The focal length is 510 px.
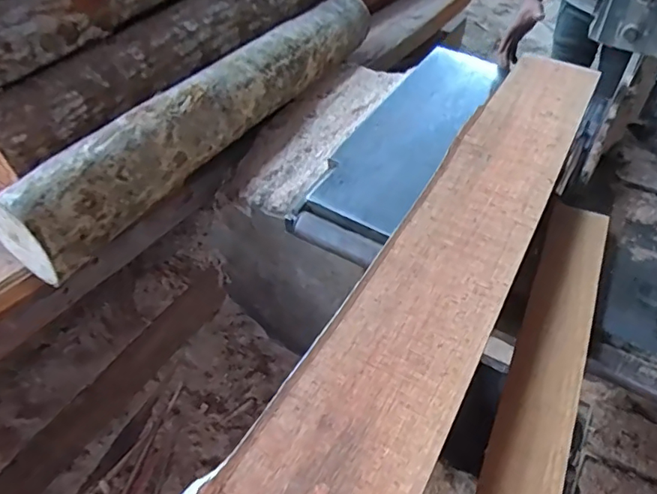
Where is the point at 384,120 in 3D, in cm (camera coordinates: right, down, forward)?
(12.1, -26.8, 107.9)

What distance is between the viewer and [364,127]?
1.07 m

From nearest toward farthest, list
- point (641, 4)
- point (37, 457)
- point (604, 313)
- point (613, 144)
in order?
1. point (641, 4)
2. point (604, 313)
3. point (613, 144)
4. point (37, 457)

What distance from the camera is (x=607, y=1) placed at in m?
0.65

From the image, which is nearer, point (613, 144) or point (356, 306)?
point (356, 306)

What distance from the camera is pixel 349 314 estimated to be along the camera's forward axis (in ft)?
2.19

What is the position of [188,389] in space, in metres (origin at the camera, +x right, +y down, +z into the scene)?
(-0.375, 0.385, 1.419)

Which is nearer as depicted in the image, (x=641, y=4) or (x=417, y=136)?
(x=641, y=4)

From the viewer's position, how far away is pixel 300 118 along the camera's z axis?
1270 millimetres

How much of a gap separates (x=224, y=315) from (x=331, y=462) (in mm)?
986

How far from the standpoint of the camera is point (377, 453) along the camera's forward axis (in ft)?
1.81

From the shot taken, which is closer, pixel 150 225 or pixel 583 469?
pixel 583 469

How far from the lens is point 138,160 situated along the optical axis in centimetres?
95.4

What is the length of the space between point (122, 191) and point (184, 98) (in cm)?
22.9

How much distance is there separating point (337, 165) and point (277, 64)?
1.203 feet

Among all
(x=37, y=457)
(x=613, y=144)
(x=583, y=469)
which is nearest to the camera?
(x=583, y=469)

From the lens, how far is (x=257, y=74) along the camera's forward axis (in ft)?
3.81

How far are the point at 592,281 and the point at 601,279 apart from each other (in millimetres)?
40

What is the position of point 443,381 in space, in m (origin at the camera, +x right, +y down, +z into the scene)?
(0.138, 0.159, 0.602)

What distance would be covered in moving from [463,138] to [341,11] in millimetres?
728

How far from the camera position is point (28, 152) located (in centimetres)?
95.1

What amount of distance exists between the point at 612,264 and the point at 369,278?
0.42m

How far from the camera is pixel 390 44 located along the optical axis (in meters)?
1.74
